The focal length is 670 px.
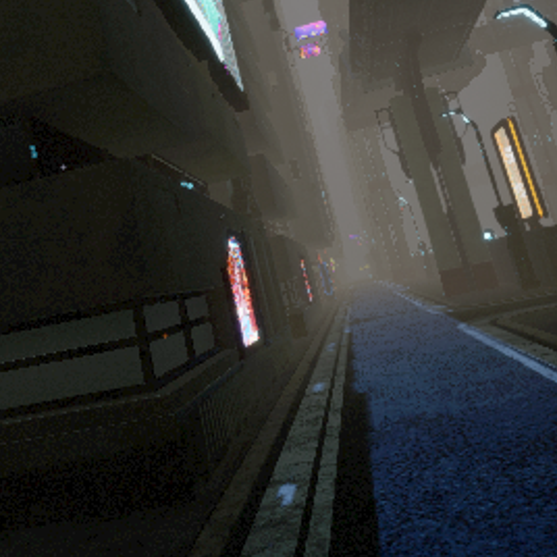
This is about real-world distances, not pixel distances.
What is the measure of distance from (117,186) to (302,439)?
405 cm

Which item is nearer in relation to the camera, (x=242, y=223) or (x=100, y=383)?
(x=100, y=383)

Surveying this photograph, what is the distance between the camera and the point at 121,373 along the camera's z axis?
25.0ft

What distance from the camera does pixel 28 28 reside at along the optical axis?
715 centimetres

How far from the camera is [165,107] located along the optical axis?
9509mm

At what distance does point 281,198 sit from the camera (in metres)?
27.4

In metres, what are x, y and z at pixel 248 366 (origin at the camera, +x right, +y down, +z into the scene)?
(-0.56, 1.35, 11.52)

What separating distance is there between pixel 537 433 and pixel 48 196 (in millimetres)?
5549

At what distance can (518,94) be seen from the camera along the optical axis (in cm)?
6830

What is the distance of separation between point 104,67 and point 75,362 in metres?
3.37

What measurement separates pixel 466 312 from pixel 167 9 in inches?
566

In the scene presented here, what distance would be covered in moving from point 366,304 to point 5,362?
1229 inches

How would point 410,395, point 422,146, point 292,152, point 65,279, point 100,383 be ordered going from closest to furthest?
point 65,279 < point 100,383 < point 410,395 < point 422,146 < point 292,152

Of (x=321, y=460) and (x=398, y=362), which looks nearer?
(x=321, y=460)

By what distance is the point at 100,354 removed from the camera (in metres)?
7.64

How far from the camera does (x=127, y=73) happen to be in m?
7.78

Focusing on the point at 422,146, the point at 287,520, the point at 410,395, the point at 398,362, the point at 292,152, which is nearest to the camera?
the point at 287,520

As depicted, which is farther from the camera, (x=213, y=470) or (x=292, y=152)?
(x=292, y=152)

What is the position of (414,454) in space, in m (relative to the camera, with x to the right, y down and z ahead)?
(1.30, 1.66, 7.54)

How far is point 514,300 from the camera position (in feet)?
75.0

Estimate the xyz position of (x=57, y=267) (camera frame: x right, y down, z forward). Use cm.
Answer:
(-243, -13, 716)

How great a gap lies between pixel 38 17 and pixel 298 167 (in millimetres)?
35608

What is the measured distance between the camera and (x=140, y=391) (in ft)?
24.6
